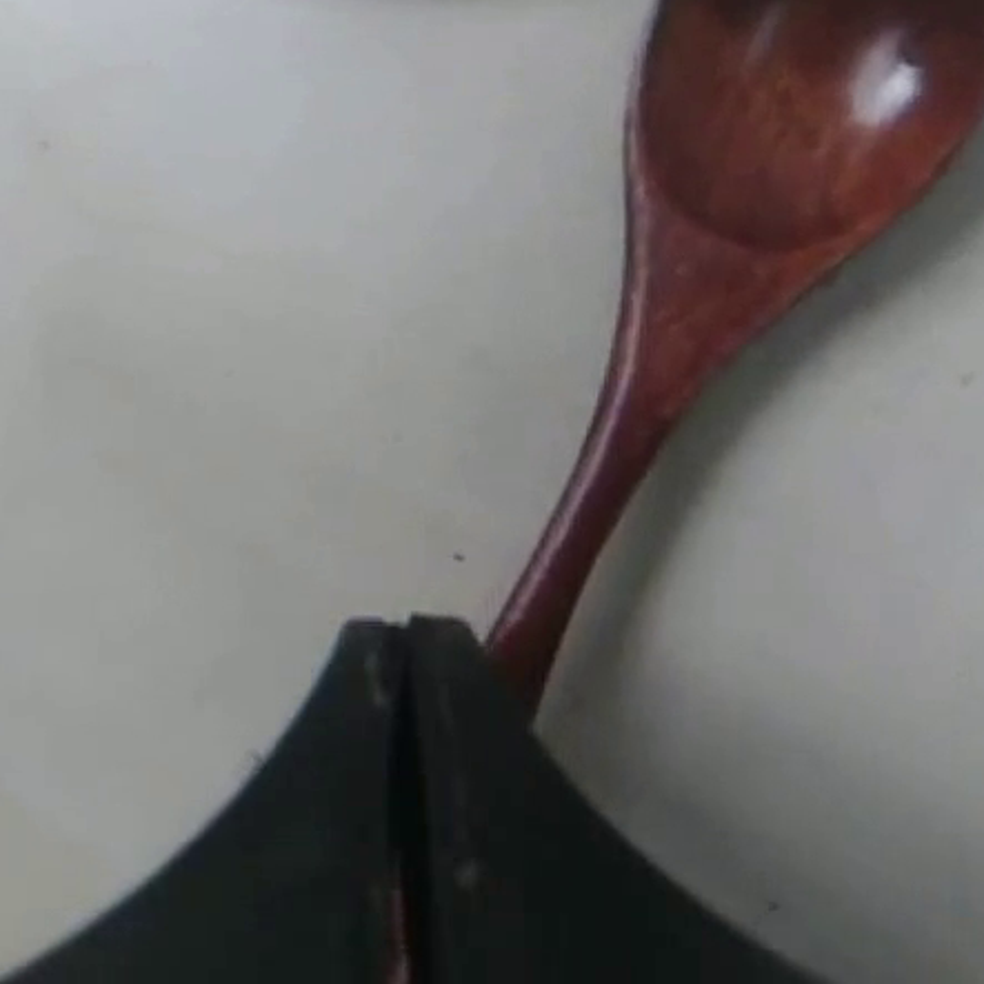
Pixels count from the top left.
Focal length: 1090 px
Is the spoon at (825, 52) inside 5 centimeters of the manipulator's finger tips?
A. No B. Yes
A
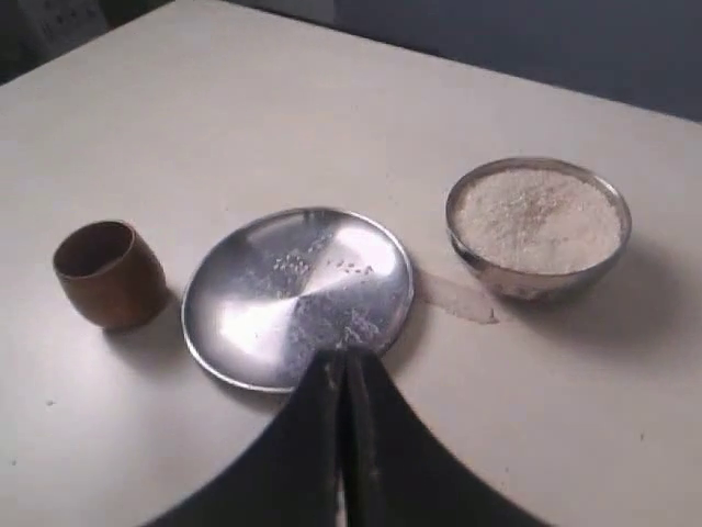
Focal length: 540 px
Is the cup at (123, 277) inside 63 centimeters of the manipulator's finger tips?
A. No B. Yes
B
